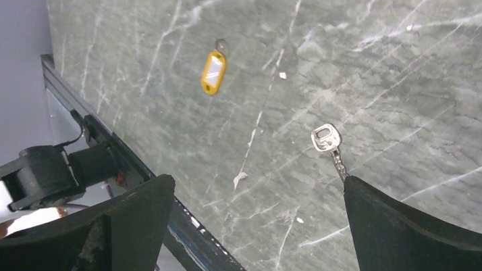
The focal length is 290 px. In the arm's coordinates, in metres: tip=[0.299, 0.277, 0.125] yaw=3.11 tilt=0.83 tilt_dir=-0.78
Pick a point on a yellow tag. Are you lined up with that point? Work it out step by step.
Yellow tag: pixel (214, 69)
Going straight down, the gripper lands at: (351, 130)
Error right in the image: about -0.150 m
Error up in the image: about 0.039 m
Image right, in the arm's axes = (cos(yaw), sin(yaw)) = (cos(3.11), sin(3.11)) = (-1.000, 0.032)
Image up, in the arm's axes = (-sin(yaw), cos(yaw)) = (-0.032, -1.000)
Move = error right * image right + error up * image up = -0.150 * (-1.000, 0.032) + 0.039 * (-0.032, -1.000) = (0.149, -0.044) m
New position = tip + move = (0.299, 0.277) + (0.149, -0.044) = (0.448, 0.233) m
Length of the move = sqrt(0.149^2 + (-0.044)^2) = 0.155 m
Lined up (within 0.02 m)? 0.155 >= 0.02, so no
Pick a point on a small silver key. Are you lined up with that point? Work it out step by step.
Small silver key: pixel (325, 136)
Going straight down, the gripper lands at: (351, 130)
Error right in the image: about -0.022 m
Error up in the image: about -0.009 m
Image right, in the arm's axes = (cos(yaw), sin(yaw)) = (cos(3.11), sin(3.11)) = (-1.000, 0.032)
Image up, in the arm's axes = (-sin(yaw), cos(yaw)) = (-0.032, -1.000)
Move = error right * image right + error up * image up = -0.022 * (-1.000, 0.032) + (-0.009) * (-0.032, -1.000) = (0.022, 0.008) m
New position = tip + move = (0.299, 0.277) + (0.022, 0.008) = (0.321, 0.285) m
Length of the move = sqrt(0.022^2 + 0.008^2) = 0.023 m
Lined up (within 0.02 m)? 0.023 >= 0.02, so no
